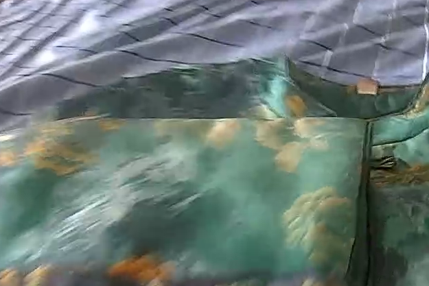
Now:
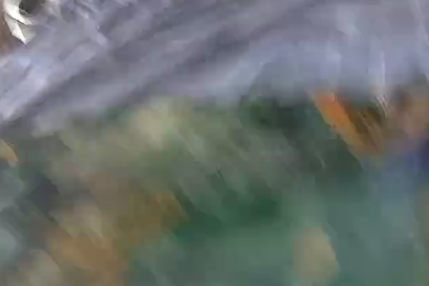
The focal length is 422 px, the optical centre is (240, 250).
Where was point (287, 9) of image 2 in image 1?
[426, 7]
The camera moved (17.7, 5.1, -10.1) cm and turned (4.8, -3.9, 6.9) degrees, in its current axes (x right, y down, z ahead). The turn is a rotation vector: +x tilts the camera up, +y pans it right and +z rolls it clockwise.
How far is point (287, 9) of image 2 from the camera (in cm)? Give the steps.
In image 1: (426, 7)
Lens distortion: too large to triangulate
Depth: about 58.7 cm
